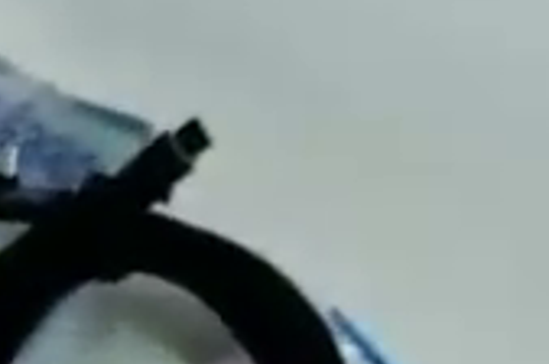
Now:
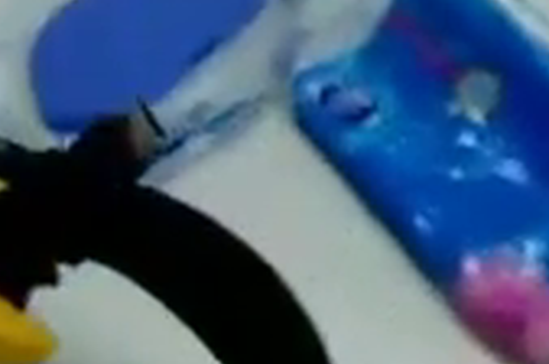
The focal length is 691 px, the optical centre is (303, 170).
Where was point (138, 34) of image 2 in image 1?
out of view
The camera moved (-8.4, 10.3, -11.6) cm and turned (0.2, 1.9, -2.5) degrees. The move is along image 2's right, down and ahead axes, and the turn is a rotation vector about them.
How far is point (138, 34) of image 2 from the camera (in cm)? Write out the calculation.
In image 1: out of view, so can't triangulate
Depth by eye: about 25.9 cm
